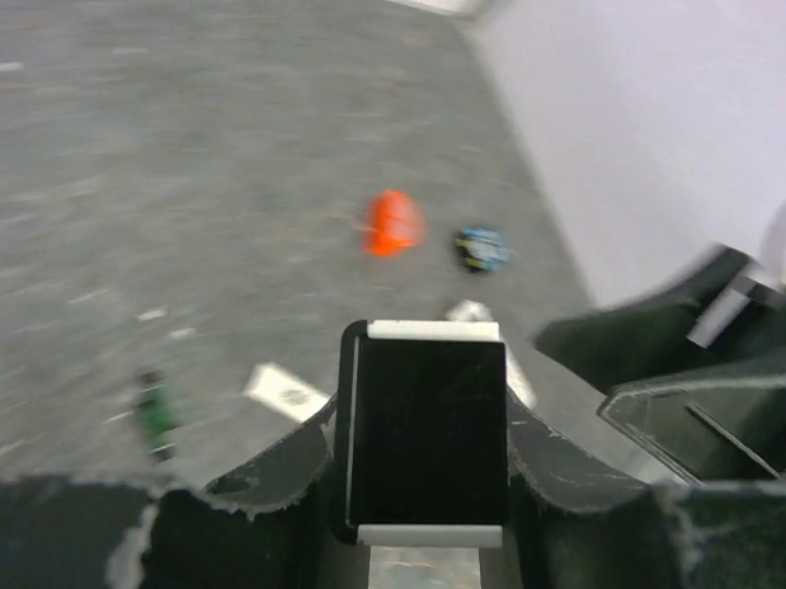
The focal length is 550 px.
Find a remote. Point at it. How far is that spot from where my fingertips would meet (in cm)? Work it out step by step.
Where the fingertips would meet: at (424, 374), depth ≈ 14.9 cm
Remote: at (428, 438), depth ≈ 7.3 cm
Ahead = object depth - fingertip depth = 7.3 - 14.9 = -7.6 cm
Right of the fingertips ≈ 0.2 cm
Down from the fingertips ≈ -0.1 cm
Distance = √(ahead² + right² + down²) = √((-7.6)² + 0.2² + (-0.1)²) = 7.6 cm
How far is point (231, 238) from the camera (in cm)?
46.0
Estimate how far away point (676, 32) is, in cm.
70.9
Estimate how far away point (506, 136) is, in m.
0.816
